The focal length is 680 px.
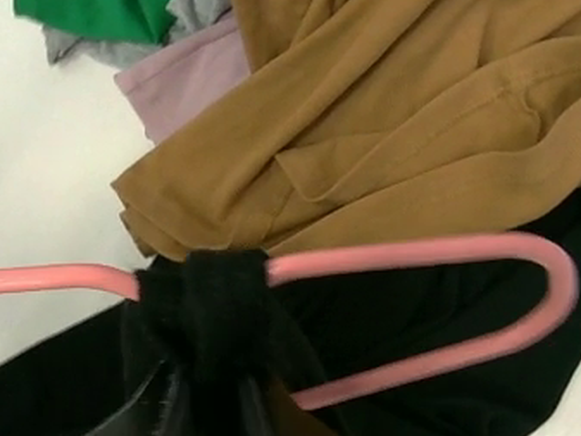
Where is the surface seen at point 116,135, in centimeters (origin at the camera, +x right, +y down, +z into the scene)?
(-12.3, -5.8, 47.3)

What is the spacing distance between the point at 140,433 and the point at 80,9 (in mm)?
436

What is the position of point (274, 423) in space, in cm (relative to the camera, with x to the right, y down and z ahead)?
(-0.2, 3.0, 9.8)

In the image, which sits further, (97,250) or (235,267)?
(97,250)

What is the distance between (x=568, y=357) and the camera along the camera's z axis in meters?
0.36

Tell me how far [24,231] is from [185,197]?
0.465 feet

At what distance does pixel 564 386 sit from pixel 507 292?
0.06 metres

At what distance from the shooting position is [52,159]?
483 millimetres

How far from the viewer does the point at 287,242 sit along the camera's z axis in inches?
15.10

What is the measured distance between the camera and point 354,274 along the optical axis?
391 mm

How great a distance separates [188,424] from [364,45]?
0.27 meters

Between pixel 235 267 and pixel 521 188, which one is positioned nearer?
pixel 235 267

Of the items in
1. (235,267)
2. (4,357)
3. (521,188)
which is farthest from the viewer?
(4,357)

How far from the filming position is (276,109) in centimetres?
37.8

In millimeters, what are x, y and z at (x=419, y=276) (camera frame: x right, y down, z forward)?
(71, 33, 382)

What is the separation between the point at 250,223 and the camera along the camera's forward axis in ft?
1.29

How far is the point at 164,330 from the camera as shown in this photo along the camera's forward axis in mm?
131

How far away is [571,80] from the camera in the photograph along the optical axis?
0.36 metres

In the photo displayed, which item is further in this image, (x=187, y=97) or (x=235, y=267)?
(x=187, y=97)

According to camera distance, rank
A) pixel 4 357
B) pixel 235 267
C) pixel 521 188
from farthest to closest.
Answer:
pixel 4 357
pixel 521 188
pixel 235 267

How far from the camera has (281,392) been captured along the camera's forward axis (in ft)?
0.37

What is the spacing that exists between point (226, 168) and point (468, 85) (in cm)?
13.9

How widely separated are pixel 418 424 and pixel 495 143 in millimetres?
153
